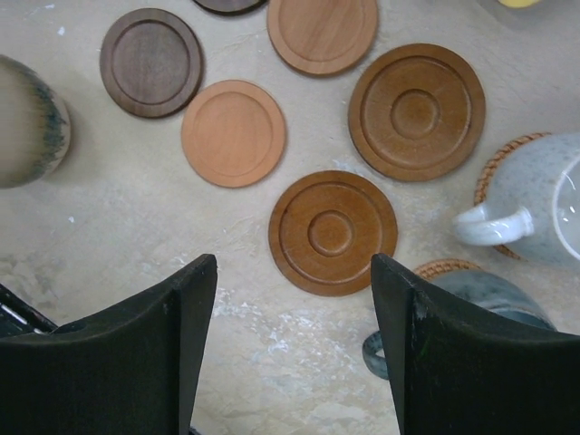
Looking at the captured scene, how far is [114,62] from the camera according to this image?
30.1 cm

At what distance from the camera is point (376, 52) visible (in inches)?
11.54

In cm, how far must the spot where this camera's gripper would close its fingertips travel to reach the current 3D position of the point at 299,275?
16.6

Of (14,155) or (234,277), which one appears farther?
(234,277)

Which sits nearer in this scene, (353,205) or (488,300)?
(488,300)

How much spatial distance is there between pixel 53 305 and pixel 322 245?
0.265 meters

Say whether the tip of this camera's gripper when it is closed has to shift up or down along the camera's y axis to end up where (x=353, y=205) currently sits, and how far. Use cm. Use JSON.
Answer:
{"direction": "up", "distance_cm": 3.0}

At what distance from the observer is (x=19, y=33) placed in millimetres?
308

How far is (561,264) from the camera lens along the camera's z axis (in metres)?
0.226

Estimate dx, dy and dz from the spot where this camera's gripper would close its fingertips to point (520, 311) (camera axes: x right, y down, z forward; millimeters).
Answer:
(140, 39, 68)

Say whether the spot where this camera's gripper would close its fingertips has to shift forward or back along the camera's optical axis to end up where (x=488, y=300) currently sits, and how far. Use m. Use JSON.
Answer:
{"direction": "forward", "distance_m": 0.076}

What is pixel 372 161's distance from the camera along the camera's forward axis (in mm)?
296

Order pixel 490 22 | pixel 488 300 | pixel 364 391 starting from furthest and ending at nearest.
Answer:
pixel 364 391, pixel 490 22, pixel 488 300

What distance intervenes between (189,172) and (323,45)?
6.12 inches

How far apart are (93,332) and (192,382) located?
54 millimetres

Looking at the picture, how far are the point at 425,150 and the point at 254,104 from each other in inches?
5.81

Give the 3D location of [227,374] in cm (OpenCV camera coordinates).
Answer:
(-6.6, 14.5, 33.7)

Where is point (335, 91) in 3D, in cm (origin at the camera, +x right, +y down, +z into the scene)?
(3.3, -11.0, 29.9)

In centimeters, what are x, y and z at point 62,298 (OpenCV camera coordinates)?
(-22.4, 7.3, 33.7)

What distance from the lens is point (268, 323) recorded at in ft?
1.077

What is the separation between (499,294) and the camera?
0.229 m

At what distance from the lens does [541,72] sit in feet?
0.943

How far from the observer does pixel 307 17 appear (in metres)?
0.287

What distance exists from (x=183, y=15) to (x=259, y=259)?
219mm

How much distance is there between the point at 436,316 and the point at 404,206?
9.29 inches

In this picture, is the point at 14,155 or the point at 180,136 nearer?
the point at 14,155

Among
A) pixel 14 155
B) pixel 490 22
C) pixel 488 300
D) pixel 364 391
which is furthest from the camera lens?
pixel 364 391
